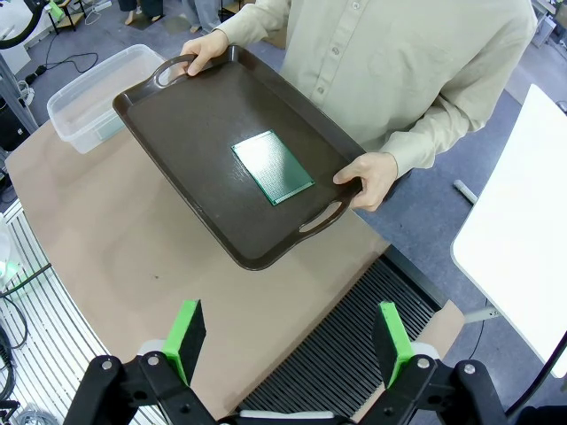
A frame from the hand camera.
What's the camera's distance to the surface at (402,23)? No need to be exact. 412 millimeters
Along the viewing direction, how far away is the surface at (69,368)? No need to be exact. 623 millimeters
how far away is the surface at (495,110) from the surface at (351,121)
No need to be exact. 2463 millimeters
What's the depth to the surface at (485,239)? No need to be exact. 717 millimeters
